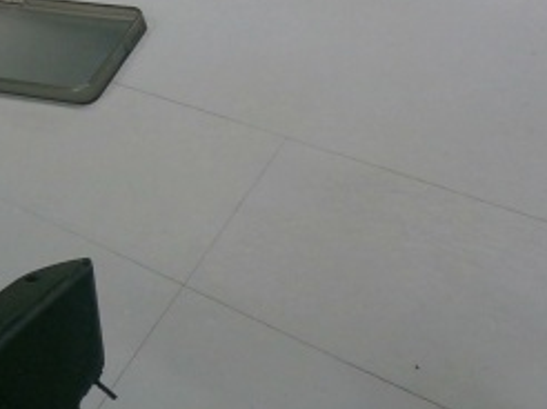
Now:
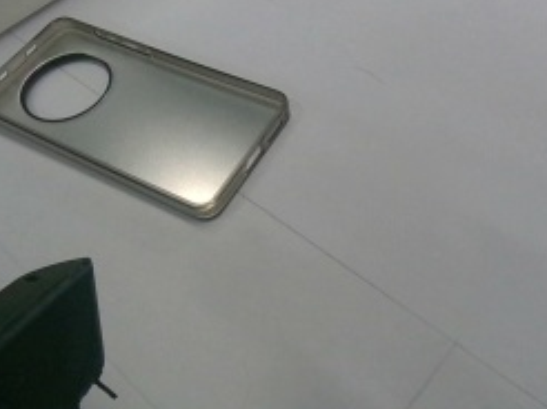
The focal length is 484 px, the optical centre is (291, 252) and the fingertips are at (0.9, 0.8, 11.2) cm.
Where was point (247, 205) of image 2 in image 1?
[121, 89]
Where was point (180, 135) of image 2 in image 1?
[55, 53]
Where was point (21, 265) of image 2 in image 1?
out of view
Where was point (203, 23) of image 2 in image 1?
out of view
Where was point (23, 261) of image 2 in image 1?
out of view
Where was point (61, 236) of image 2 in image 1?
out of view
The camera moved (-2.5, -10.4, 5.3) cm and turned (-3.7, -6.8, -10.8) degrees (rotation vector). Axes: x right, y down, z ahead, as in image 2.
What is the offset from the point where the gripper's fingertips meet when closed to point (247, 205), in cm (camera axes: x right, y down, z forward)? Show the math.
In image 1: (121, 89)
Lens distortion: small
With the camera's turn undone = (121, 89) rotated by (3.7, 6.8, 10.8) degrees = (215, 35)
Disparity in y = 35 - 205 = -170 px
Pixels from centre = 35 - 252 = -217 px
Depth = (focal length · move down - pixels from centre · move ahead) / disparity = (484 · (-10.4) - (-217) · 5.3) / (-170) = (-5033.6 - (-1150.1)) / (-170) = -3883.5 / (-170) = 22.8 cm
Right of the camera = (x - centre x) · depth / focal length = (247 - 291) · 22.8 / 484 = -2.1 cm
Down from the camera = (y - centre y) · depth / focal length = (205 - 252) · 22.8 / 484 = -2.2 cm
Offset = (right, down, depth) - fingertips = (-2.1, -2.2, 22.8) - (0.9, 0.8, 11.2) = (-3.0, -3.0, 11.6) cm
Would closing now pinch that exact spot? no
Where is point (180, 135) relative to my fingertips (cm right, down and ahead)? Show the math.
In image 1: (55, 53)
Lens distortion: small
With the camera's turn undone = (55, 53) rotated by (3.7, 6.8, 10.8) degrees = (159, -10)
Disparity in y = -10 - 135 = -145 px
Pixels from centre = -10 - 252 = -262 px
Depth = (focal length · move down - pixels from centre · move ahead) / disparity = (484 · (-10.4) - (-262) · 5.3) / (-145) = (-5033.6 - (-1388.6)) / (-145) = -3645 / (-145) = 25.1 cm
Right of the camera = (x - centre x) · depth / focal length = (180 - 291) · 25.1 / 484 = -5.8 cm
Down from the camera = (y - centre y) · depth / focal length = (135 - 252) · 25.1 / 484 = -6.1 cm
Offset = (right, down, depth) - fingertips = (-5.8, -6.1, 25.1) - (0.9, 0.8, 11.2) = (-6.7, -6.9, 13.9) cm
Would closing now pinch that exact spot? no
